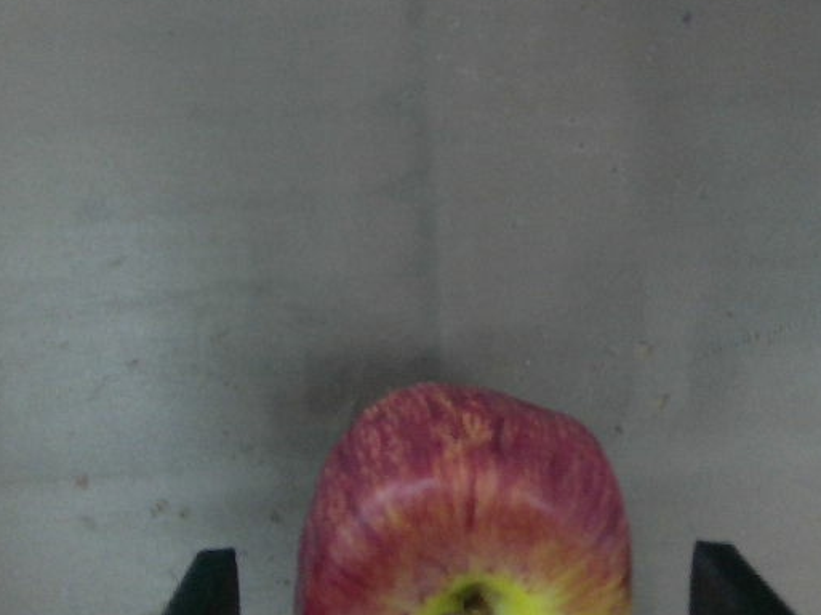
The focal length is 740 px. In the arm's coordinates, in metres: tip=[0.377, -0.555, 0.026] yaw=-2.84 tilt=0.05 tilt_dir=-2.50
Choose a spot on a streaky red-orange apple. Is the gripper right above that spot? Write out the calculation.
Streaky red-orange apple: pixel (468, 553)
Going straight down, the gripper lands at: (460, 566)
Offset right in the picture: about -0.003 m
Offset up in the picture: about 0.021 m
Picture right, in the arm's axes = (cos(yaw), sin(yaw)) = (cos(-2.84), sin(-2.84)) = (-0.955, -0.297)
Picture up, in the arm's axes = (-sin(yaw), cos(yaw)) = (0.297, -0.955)
Move = offset right * picture right + offset up * picture up = -0.003 * (-0.955, -0.297) + 0.021 * (0.297, -0.955) = (0.009, -0.019) m
Target = tip + move = (0.377, -0.555) + (0.009, -0.019) = (0.386, -0.574) m
Distance to move = sqrt(0.009^2 + (-0.019)^2) = 0.021 m
Lined up (within 0.02 m)? 0.021 >= 0.02, so no
